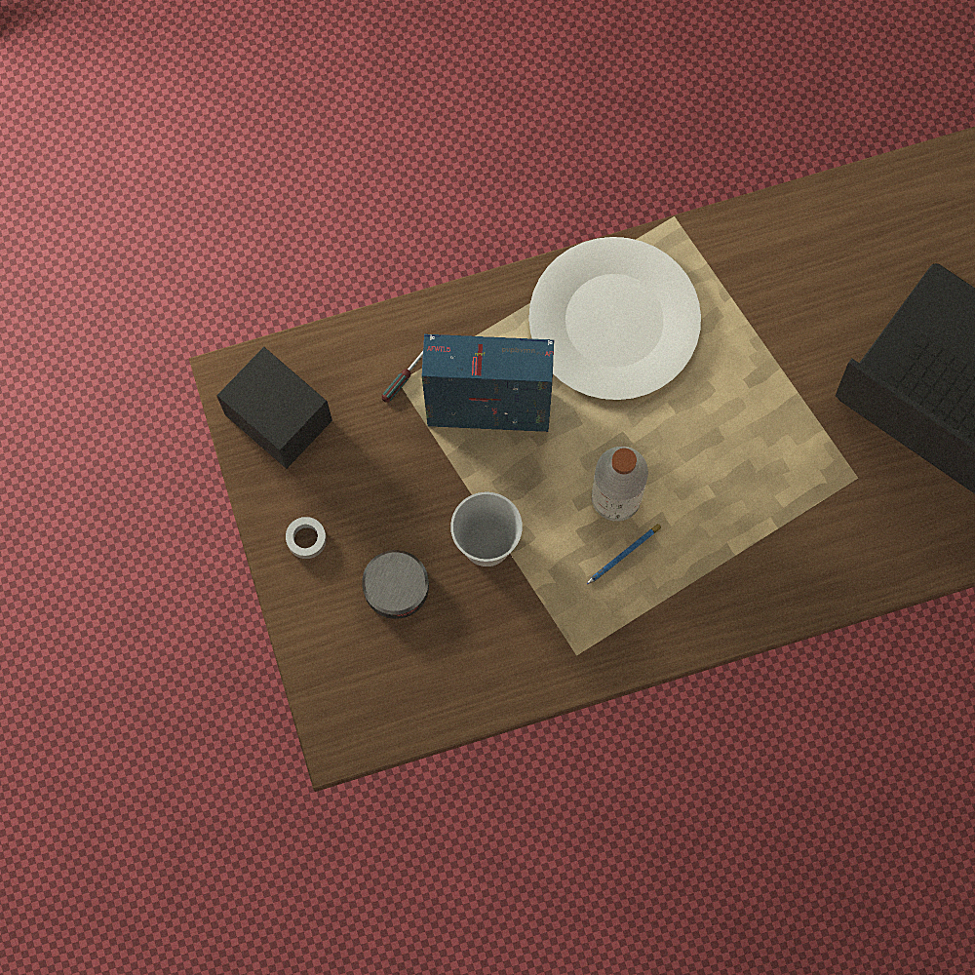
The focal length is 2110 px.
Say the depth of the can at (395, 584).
2.69 m.
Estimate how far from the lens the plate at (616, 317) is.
2.81 m.
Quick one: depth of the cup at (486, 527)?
2.74 m.
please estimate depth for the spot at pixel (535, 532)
2.74 m.
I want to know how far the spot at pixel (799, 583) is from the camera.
2.72 m.
